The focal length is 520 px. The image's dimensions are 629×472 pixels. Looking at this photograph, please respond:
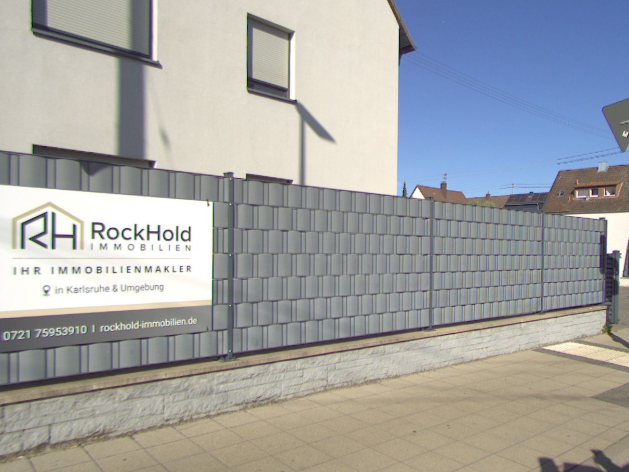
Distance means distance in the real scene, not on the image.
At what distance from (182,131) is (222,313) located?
5.65 metres

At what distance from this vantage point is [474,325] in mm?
6147

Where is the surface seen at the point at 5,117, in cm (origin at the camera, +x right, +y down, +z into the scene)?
(-415, -153, 751)

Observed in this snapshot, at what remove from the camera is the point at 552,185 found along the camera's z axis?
5626 centimetres

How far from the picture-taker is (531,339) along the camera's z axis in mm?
6958

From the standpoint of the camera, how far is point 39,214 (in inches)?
140

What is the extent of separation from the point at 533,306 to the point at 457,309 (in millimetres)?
1762

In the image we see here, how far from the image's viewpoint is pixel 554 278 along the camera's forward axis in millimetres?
7405

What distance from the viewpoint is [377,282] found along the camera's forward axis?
17.4ft

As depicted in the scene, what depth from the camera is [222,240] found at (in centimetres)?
429

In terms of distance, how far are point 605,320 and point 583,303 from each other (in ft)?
2.21

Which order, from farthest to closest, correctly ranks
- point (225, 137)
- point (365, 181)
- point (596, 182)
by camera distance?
point (596, 182), point (365, 181), point (225, 137)

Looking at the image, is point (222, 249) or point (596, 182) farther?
point (596, 182)

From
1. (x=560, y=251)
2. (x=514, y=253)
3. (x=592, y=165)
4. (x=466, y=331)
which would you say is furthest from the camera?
(x=592, y=165)

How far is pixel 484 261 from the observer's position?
6394 millimetres

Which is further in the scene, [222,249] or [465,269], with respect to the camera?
[465,269]

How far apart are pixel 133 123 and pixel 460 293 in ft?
19.1

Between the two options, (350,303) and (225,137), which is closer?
(350,303)

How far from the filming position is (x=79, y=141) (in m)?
8.12

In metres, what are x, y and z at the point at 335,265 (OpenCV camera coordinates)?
(0.21, 0.28, 4.97)

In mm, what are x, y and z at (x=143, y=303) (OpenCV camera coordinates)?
(-1240, 478, 3899)

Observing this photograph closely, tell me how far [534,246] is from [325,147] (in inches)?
214

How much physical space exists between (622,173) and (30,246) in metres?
59.0
